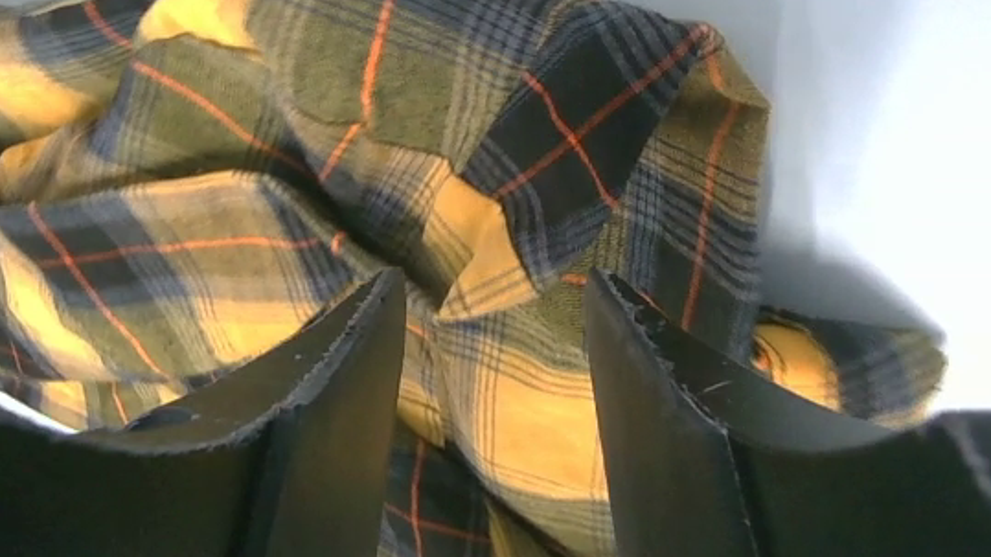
Q: remaining fingertip advance to the cloth at <159, 166>? Answer in a sentence.
A: Depth-wise, along the approach, the cloth at <159, 166> lies in front of the fingers by 6.7 cm.
Q: Find the left/right offset of the cloth at <159, 166> relative to the tips of the gripper. Answer in a sentence.
A: The left/right displacement of the cloth at <159, 166> relative to the tool tip is 10.5 cm to the left.
